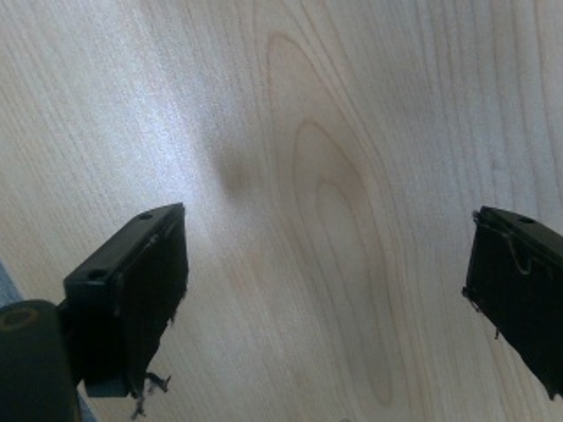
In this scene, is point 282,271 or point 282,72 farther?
point 282,271

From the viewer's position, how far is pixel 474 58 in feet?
0.415

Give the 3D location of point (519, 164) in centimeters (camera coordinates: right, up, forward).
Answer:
(8.7, 1.7, 13.7)

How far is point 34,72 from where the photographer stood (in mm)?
127

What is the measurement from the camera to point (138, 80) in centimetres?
12.8

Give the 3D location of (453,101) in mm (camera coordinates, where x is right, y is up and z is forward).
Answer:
(59, 38, 130)

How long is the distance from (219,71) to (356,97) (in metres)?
0.047

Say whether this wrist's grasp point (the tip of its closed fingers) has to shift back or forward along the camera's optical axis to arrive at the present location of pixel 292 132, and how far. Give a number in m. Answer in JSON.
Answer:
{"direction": "forward", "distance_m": 0.021}

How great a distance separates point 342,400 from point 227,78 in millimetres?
140

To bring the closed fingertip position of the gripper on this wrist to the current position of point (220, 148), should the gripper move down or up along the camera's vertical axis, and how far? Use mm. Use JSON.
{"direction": "up", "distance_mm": 28}

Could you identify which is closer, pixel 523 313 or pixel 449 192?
pixel 523 313

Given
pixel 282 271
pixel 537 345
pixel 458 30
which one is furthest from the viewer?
pixel 282 271

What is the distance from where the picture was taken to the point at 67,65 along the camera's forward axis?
0.127 meters

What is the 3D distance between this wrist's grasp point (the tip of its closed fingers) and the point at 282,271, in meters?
0.041

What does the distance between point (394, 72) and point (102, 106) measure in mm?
99

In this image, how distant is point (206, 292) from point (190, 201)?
37 millimetres

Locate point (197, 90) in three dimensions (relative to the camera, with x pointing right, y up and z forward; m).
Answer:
(-0.028, 0.041, 0.129)

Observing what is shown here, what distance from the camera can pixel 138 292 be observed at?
7.3 cm

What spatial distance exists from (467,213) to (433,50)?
0.198ft

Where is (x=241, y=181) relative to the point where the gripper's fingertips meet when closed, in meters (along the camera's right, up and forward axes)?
(-0.025, 0.017, 0.026)

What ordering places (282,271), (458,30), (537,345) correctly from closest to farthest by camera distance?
(537,345) < (458,30) < (282,271)

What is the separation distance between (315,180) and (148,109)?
6.3 centimetres

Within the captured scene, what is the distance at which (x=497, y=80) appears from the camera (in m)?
0.128

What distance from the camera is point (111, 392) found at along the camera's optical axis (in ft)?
0.230

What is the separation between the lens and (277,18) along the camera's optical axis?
123 mm

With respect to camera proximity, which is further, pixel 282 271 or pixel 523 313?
pixel 282 271

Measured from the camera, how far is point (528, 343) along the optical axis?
0.253 ft
